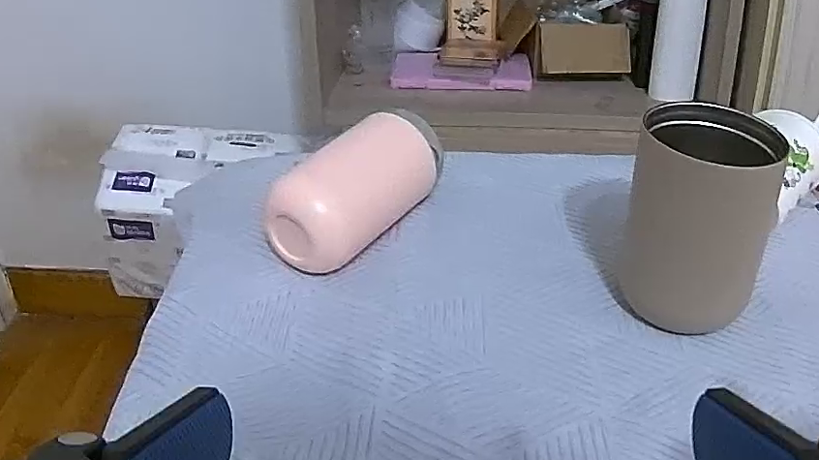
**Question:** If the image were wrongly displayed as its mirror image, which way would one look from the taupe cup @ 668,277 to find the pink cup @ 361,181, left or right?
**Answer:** Right.

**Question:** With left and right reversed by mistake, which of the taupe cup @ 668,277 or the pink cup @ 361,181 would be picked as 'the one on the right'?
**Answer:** The pink cup.

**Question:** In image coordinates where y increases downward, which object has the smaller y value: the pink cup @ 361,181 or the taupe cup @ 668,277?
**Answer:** The pink cup.

